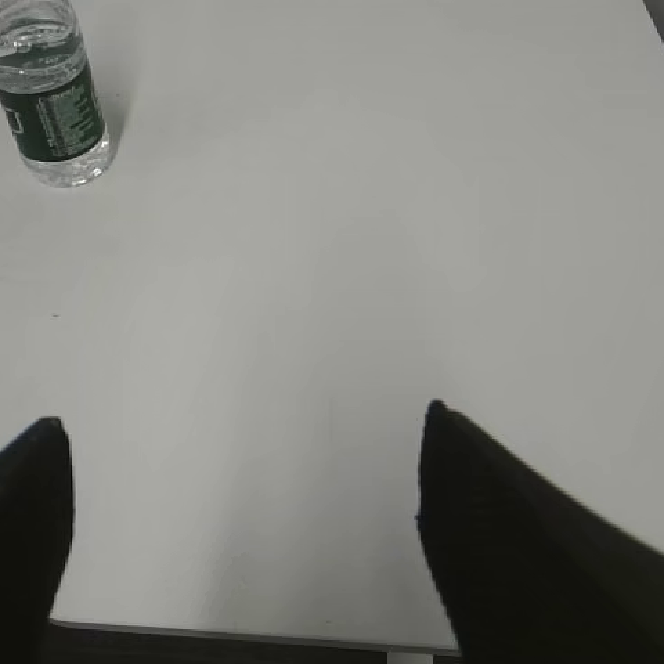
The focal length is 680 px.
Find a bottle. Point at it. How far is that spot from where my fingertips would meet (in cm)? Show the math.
Where the fingertips would meet: pixel (245, 449), depth ≈ 12.1 cm
Bottle: pixel (46, 96), depth ≈ 40.7 cm
Ahead = object depth − fingertip depth = 40.7 − 12.1 = 28.6 cm
Right of the fingertips ≈ -12.2 cm
Down from the fingertips ≈ -15.1 cm
Total distance = √(ahead² + right² + down²) = √(28.6² + (-12.2)² + (-15.1)²) = 34.6 cm
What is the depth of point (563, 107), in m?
0.51
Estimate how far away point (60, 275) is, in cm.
42.4
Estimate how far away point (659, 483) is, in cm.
34.0
